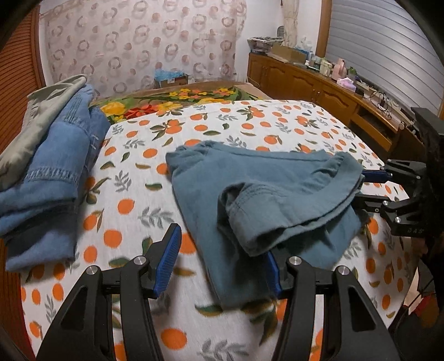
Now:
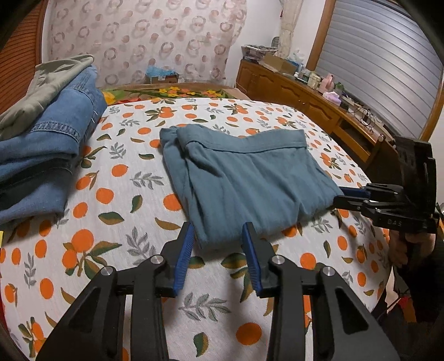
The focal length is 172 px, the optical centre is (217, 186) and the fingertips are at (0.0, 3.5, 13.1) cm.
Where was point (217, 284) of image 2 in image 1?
[236, 329]
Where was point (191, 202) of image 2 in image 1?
[206, 242]
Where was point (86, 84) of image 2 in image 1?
[77, 111]
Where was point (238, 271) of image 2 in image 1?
[258, 316]
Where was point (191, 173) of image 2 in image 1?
[204, 206]
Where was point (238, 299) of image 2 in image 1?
[257, 344]
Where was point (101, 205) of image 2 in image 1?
[110, 249]
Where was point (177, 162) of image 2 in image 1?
[188, 193]
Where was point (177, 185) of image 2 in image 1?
[189, 222]
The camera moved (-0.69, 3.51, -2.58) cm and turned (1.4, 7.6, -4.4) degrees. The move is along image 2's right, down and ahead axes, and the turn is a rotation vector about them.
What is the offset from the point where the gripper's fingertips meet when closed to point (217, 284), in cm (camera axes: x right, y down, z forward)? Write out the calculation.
Same point in image 1: (236, 329)
Lens distortion: too large to triangulate
Estimated depth ≈ 12.0 cm
Right of the camera ≈ 0.1 cm
Down from the camera ≈ 7.7 cm
Offset = (right, down, depth) - fingertips = (0.1, 7.7, 12.0) - (0.0, 3.5, 13.1) = (0.1, 4.2, -1.1) cm
Between the fingers? no
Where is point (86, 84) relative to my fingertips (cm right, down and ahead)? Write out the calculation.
Same point in image 1: (77, 111)
Lens distortion: too large to triangulate
Estimated depth ≈ 14.6 cm
Right of the camera ≈ -17.2 cm
Down from the camera ≈ -13.6 cm
Offset = (right, down, depth) - fingertips = (-17.2, -13.6, 14.6) - (0.0, 3.5, 13.1) = (-17.2, -17.1, 1.5) cm
Between the fingers? no
